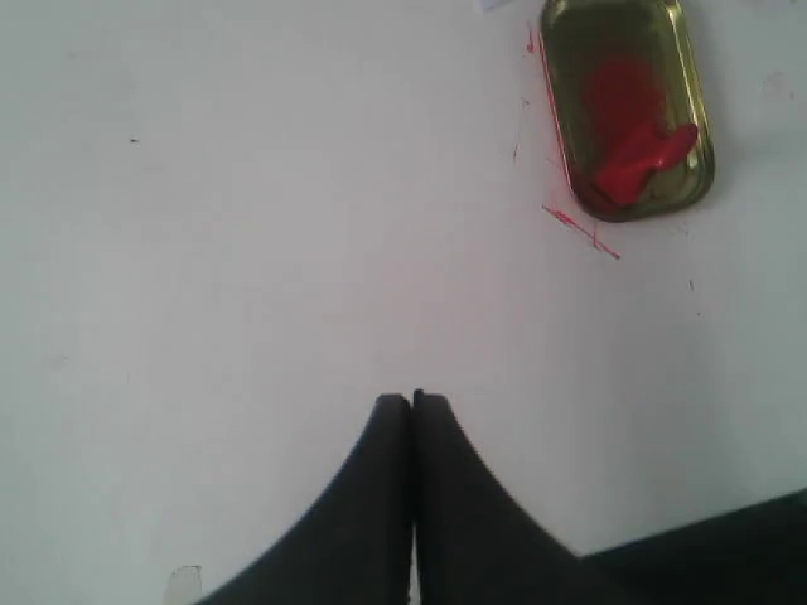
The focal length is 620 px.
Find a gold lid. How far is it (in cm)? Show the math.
Pixel: (580, 64)
Edges: (554, 118), (700, 87)
Span in pixels = sqrt((700 - 554)**2 + (118 - 87)**2) = 149 px
Actual span ~ 8.5 cm
Distance from the camera = focal length * actual span / span in pixels = 620 * 8.5 / 149 = 35.4 cm
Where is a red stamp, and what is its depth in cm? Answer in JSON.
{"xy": [643, 156], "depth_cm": 30.9}
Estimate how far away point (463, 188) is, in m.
0.327
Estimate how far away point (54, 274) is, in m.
0.294
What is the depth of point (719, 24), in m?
0.352
